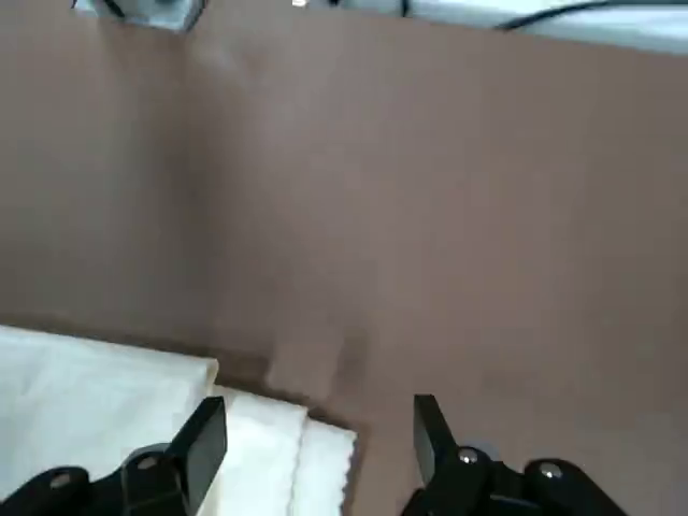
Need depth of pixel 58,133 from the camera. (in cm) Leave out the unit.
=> 25.0
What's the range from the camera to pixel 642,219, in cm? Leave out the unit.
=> 20.3
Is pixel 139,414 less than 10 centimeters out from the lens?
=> no
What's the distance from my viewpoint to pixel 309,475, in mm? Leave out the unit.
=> 190
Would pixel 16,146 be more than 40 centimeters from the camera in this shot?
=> no
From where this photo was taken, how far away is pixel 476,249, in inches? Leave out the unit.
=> 8.2
